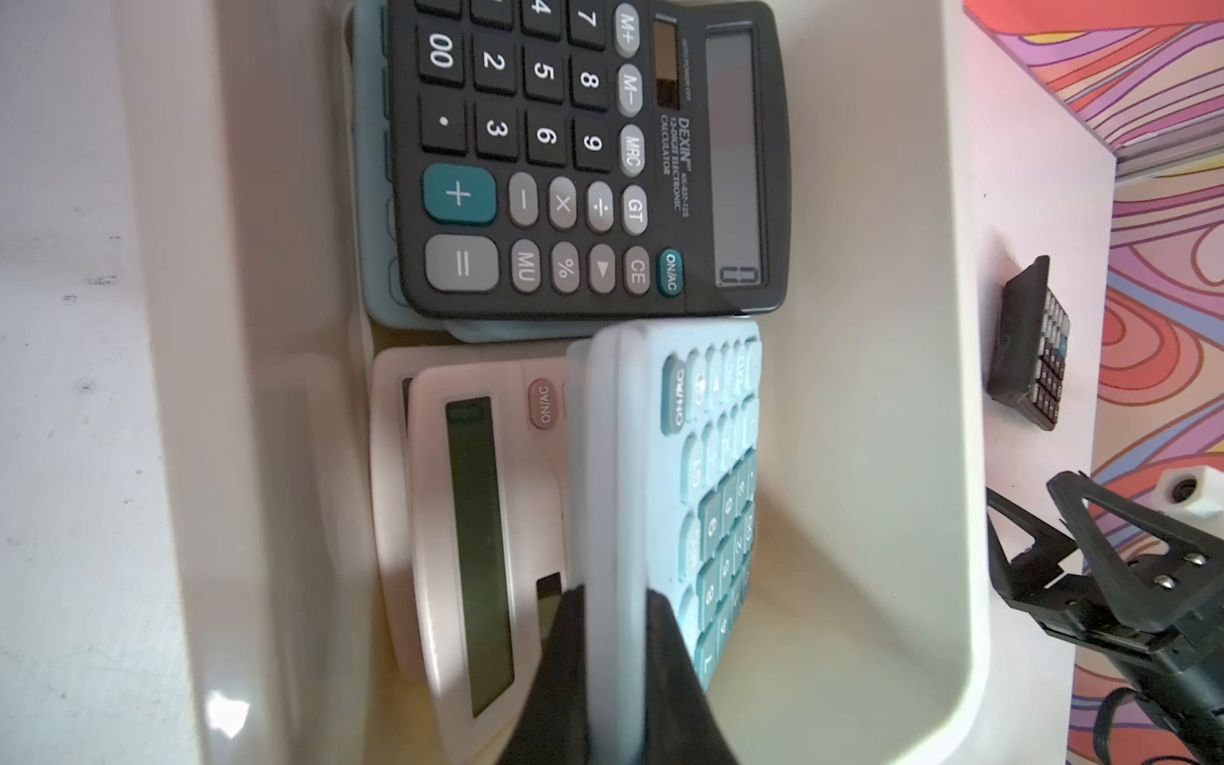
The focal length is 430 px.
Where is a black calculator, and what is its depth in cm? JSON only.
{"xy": [588, 171], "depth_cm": 15.9}
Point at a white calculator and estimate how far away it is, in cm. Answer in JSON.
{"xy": [665, 380], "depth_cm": 8.8}
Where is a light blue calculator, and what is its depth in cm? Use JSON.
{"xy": [389, 309], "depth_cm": 15.5}
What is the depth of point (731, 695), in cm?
16.6
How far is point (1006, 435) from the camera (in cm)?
42.3
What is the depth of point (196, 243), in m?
0.067
